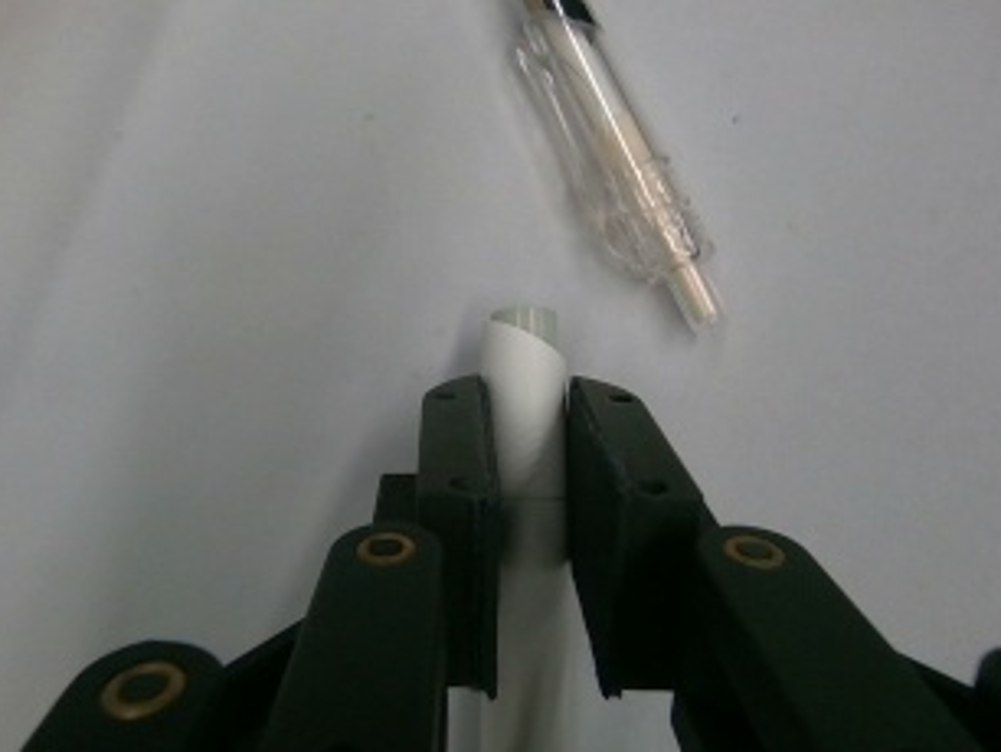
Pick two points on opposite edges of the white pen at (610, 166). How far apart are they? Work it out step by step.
Actual span ≈ 1.5 cm
Edges: (570, 188), (648, 147)
Span in pixels = √((648 - 570)² + (188 - 147)²) = 88 px
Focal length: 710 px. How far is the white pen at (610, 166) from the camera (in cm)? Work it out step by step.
Distance = focal length × actual span / span in pixels = 710 × 1.5 / 88 = 12.1 cm
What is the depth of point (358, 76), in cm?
13.1
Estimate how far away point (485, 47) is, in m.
0.131
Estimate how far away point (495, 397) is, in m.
0.093
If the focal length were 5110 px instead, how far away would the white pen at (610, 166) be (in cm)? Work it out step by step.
Distance = focal length × actual span / span in pixels = 5110 × 1.5 / 88 = 87.1 cm
